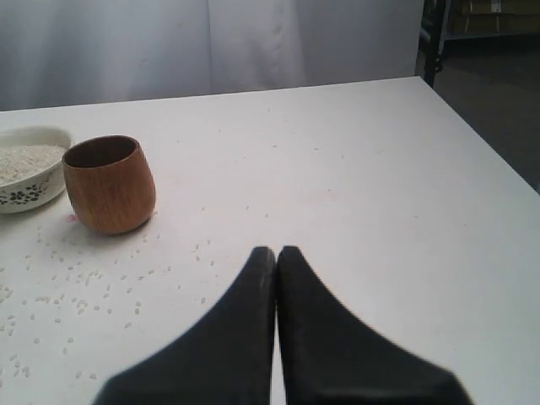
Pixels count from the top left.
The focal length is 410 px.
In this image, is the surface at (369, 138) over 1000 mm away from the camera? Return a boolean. False
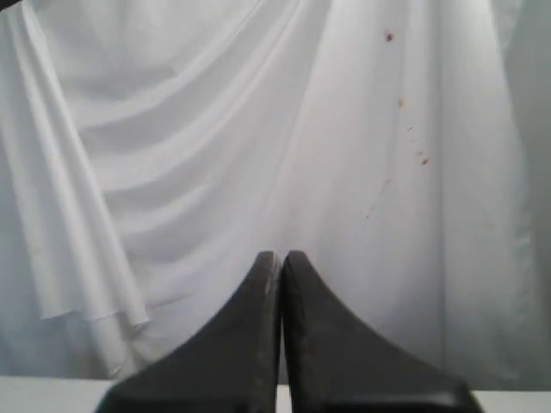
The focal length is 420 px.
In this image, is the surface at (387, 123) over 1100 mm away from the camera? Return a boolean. False
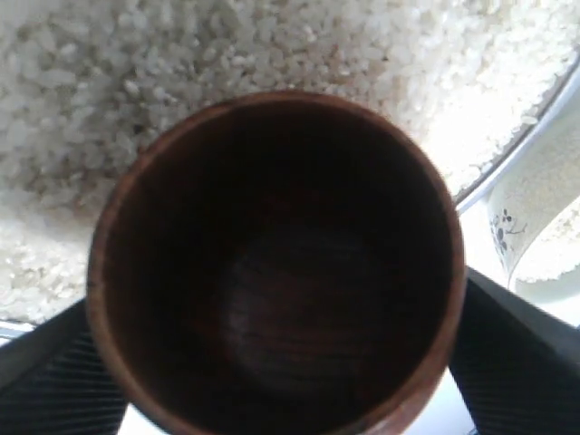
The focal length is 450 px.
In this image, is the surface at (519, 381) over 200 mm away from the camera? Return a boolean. False
